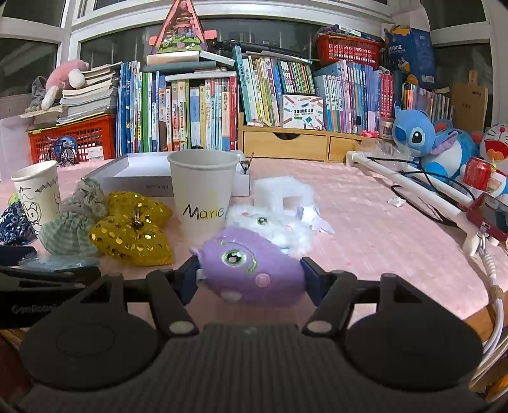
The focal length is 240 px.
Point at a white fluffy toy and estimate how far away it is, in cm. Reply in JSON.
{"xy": [273, 219], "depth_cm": 21.9}
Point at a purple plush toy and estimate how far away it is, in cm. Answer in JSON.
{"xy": [251, 265], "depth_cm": 12.1}
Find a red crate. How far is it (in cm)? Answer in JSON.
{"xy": [106, 133], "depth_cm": 56.3}
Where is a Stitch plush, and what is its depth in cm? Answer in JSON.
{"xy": [422, 140], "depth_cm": 47.3}
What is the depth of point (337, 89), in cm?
59.7
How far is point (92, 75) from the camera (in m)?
0.52
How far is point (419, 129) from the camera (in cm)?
47.1
